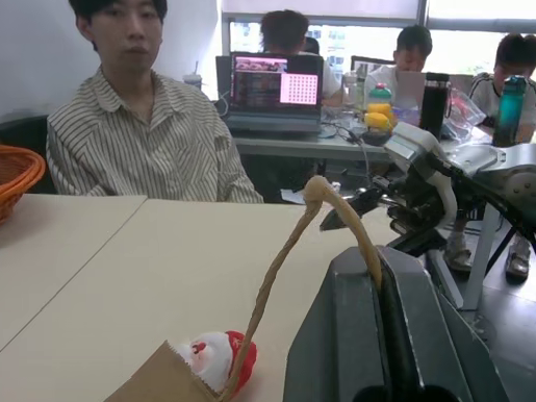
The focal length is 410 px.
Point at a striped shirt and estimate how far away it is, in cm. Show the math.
Pixel: (104, 151)
Edge pixels: (48, 130), (231, 139)
Size in the image = √((231 − 48)² + (139 − 130)²) = 183 px
True size ≈ 40.9 cm
Depth = focal length × true size ÷ size in the image = 410 × 40.9 ÷ 183 = 91.6 cm
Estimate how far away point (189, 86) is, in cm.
104.9
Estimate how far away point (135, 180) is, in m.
0.927
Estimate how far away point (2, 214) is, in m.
0.554
